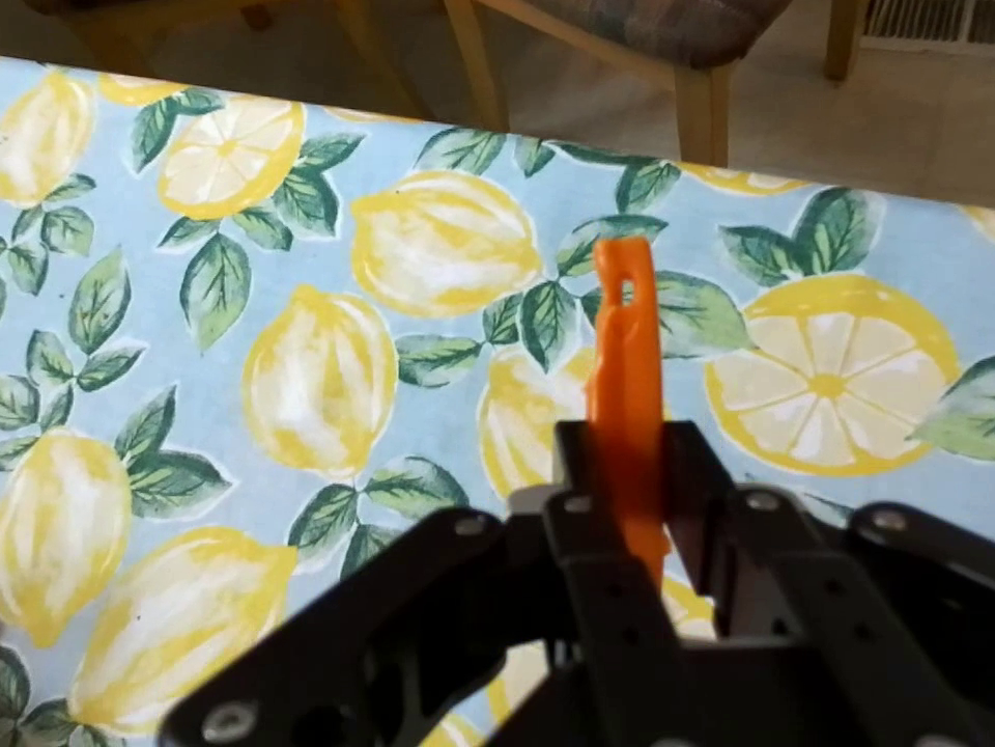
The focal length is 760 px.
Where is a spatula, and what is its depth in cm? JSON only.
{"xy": [629, 363], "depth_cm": 16.5}
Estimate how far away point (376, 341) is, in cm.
30.7
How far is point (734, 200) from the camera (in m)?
0.293
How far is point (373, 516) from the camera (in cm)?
27.9
